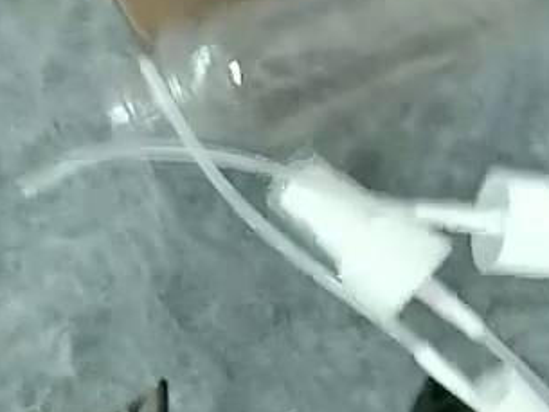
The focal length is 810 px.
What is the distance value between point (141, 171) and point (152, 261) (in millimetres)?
24

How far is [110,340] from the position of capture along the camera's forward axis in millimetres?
205

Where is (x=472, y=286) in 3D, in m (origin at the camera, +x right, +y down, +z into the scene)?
(0.049, 0.020, 0.201)

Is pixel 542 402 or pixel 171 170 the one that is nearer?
pixel 542 402

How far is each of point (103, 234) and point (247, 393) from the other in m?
0.06

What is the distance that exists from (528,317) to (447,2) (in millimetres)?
84

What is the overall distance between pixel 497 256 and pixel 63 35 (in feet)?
0.42

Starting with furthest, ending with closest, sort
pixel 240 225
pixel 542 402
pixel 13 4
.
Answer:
pixel 13 4 > pixel 240 225 > pixel 542 402

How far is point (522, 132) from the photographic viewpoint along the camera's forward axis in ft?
0.68

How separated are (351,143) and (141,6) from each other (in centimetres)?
6.4

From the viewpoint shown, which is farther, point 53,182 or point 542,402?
point 53,182

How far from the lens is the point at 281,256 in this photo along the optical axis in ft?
0.68

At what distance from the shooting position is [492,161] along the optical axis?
0.21 m

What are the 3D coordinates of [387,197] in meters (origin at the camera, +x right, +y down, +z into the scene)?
(0.029, -0.002, 0.207)

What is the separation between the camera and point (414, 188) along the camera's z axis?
207 millimetres

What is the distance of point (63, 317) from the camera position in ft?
0.68

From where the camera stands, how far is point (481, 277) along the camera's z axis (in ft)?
0.66

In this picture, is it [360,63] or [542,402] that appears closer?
[542,402]

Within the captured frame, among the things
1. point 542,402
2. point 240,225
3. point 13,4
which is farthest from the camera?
point 13,4

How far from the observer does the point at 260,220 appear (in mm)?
209

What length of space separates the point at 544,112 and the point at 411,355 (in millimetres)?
70

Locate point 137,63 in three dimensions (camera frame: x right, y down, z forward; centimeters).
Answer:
(-3.7, -3.8, 22.2)

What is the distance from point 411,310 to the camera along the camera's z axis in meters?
0.20
